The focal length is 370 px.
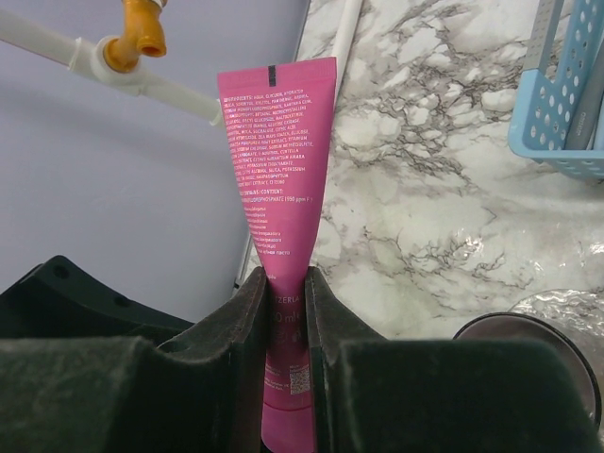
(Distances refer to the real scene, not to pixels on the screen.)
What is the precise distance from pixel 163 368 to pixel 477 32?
1.526 ft

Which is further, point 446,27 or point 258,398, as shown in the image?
point 446,27

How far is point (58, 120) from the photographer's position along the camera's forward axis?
511 mm

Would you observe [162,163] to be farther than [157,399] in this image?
Yes

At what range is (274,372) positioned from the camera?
13.2 centimetres

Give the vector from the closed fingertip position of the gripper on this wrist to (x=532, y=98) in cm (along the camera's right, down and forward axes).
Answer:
(16.7, -11.2, 10.9)

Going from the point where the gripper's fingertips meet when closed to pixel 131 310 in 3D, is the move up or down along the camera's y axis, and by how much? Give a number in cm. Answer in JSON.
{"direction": "down", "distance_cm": 2.3}

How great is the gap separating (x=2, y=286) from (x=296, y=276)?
1.827 feet

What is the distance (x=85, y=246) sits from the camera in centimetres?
55.4

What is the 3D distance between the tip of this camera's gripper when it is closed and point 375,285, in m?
0.30

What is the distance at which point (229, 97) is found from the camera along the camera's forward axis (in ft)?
0.43

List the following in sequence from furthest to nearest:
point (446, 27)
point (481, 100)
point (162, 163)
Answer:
point (162, 163)
point (446, 27)
point (481, 100)

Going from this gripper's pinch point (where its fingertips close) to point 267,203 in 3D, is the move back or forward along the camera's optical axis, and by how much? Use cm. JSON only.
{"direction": "back", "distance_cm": 2.2}

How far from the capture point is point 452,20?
0.42 m

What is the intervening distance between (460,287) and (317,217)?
27.6 centimetres

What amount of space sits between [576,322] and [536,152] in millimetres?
137

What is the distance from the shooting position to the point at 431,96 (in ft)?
1.39

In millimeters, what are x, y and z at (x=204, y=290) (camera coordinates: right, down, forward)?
(-186, 113, 684)

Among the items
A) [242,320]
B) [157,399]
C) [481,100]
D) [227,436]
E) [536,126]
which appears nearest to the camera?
[157,399]

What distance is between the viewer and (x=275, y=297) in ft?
0.41

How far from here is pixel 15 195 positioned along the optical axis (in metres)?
0.49

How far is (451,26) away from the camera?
16.54 inches

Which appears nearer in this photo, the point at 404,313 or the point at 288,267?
the point at 288,267

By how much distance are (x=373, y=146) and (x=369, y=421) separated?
0.47 meters

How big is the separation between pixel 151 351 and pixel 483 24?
46.7cm

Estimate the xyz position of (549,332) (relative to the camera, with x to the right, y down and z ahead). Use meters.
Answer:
(0.145, 0.061, 0.217)

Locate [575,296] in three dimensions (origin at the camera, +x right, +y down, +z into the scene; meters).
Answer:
(0.209, 0.052, 0.283)
